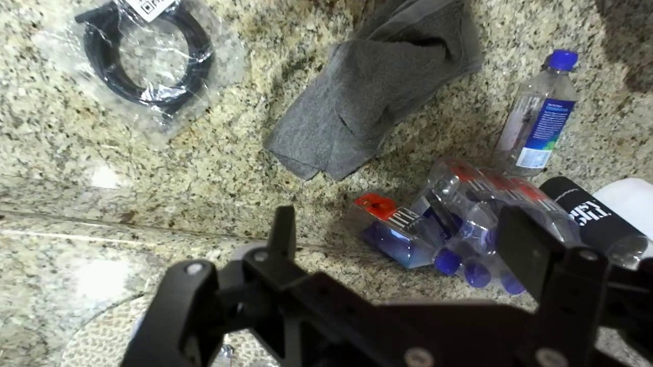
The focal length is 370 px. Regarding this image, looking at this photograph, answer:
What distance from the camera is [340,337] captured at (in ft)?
0.257

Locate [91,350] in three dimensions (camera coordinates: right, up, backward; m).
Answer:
(-0.316, -0.223, -0.499)

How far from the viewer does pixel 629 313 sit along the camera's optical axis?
11.2 centimetres

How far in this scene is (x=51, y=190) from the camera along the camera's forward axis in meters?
0.491

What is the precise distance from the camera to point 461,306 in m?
0.096

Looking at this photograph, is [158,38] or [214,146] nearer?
[158,38]

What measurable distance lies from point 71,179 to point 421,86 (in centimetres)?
47.7

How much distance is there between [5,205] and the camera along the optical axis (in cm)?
44.7

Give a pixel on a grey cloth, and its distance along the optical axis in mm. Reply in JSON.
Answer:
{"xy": [361, 97], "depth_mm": 428}

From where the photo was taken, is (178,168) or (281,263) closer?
(281,263)

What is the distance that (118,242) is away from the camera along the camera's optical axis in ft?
1.445

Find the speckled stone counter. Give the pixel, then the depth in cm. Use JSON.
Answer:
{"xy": [240, 132], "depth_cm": 51.5}

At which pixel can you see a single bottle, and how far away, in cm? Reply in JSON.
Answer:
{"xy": [541, 117], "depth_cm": 50.8}

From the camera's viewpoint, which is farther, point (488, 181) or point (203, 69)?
point (488, 181)

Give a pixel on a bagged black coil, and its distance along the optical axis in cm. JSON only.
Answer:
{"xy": [99, 51], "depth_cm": 40.7}

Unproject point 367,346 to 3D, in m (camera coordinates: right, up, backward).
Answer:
(0.007, -0.031, -0.072)

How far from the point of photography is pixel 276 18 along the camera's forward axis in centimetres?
44.7

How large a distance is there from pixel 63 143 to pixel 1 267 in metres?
0.161

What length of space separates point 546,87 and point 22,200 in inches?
27.06

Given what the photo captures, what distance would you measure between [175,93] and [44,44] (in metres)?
0.147

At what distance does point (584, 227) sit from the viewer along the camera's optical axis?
1.858ft
